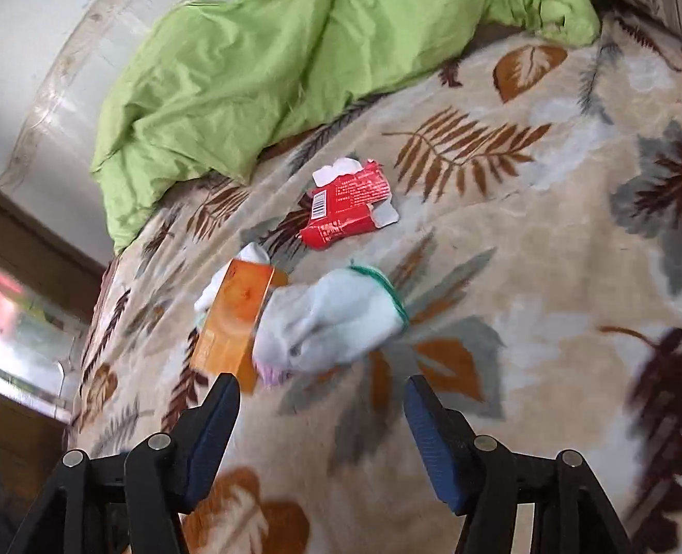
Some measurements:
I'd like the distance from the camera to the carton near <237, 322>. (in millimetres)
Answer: Roughly 232 millimetres from the viewpoint.
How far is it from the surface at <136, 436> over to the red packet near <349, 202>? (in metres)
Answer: Somewhere around 0.344 metres.
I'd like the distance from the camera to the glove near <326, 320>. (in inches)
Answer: About 7.5 inches from the camera.
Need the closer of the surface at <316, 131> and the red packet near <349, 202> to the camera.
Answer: The red packet near <349, 202>, by the look of it.
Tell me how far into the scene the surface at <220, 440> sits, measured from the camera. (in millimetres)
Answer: It's about 83 millimetres away.
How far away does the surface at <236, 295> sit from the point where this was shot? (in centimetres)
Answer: It's 24.0 centimetres away.
